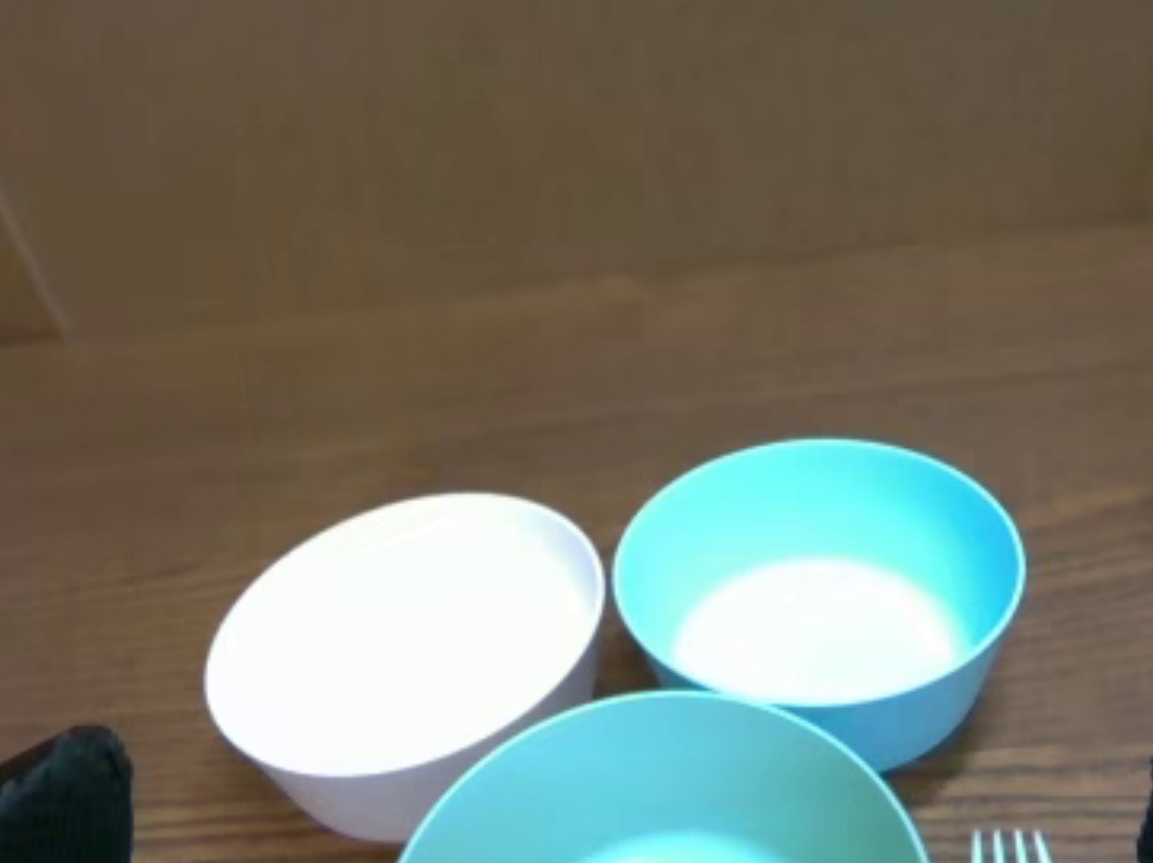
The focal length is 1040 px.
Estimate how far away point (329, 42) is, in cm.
54.9
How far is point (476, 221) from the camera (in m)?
0.600
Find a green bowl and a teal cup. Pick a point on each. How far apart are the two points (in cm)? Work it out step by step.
Green bowl: pixel (676, 842), depth ≈ 27.3 cm
Teal cup: pixel (823, 555), depth ≈ 37.0 cm
Offset in the image plane ≈ 8.3 cm
Depth offset = 37.0 − 27.3 = 9.7 cm
Distance = √(offset in the image plane² + depth offset²) = √(8.3² + 9.7²) = 12.8 cm
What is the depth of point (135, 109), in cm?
57.3
